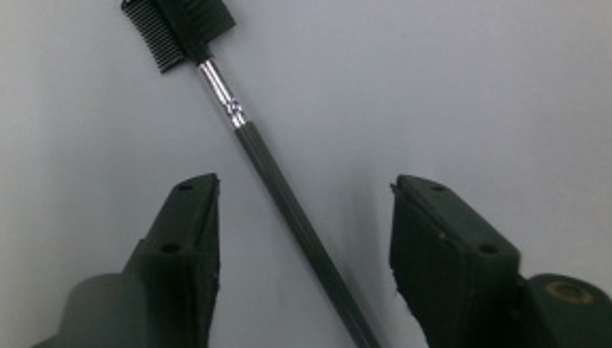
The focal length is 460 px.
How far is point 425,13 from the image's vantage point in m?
0.13

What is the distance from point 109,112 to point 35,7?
3.7 centimetres

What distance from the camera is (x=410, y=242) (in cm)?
9.1

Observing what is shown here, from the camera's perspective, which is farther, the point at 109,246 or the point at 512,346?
the point at 109,246

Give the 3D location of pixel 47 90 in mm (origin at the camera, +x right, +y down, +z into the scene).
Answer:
(-75, -24, 128)

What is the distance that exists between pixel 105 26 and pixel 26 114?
0.03 metres

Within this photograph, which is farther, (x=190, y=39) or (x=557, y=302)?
(x=190, y=39)

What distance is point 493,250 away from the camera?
0.07 meters

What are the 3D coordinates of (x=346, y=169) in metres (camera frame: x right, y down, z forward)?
(0.011, -0.001, 0.132)

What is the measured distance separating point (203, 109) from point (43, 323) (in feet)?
0.26

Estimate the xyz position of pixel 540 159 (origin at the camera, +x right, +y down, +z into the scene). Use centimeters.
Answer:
(6.4, -0.4, 13.3)

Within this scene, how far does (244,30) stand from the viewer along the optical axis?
130 millimetres

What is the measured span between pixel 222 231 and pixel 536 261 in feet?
0.29

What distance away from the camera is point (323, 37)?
0.13 meters

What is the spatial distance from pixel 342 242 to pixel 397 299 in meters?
0.02

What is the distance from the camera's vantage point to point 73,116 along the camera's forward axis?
0.13 meters

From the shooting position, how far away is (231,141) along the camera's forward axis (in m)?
0.13

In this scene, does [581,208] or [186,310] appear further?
[581,208]

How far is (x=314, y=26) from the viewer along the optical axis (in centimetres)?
13.1

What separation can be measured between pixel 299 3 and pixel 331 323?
91 millimetres

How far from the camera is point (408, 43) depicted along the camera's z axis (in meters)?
0.13
